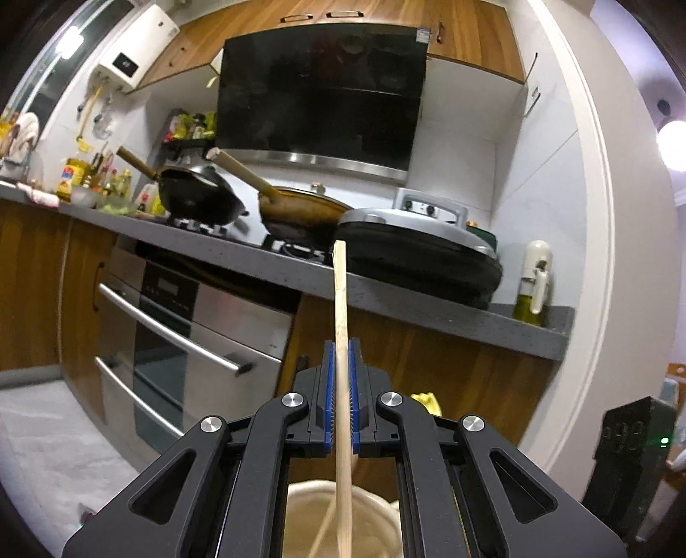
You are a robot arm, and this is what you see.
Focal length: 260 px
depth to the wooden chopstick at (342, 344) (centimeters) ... 12.4
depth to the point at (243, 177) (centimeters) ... 50.2
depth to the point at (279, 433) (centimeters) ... 6.4
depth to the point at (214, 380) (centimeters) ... 42.4
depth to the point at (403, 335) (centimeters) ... 37.2
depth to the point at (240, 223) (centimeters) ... 104.5
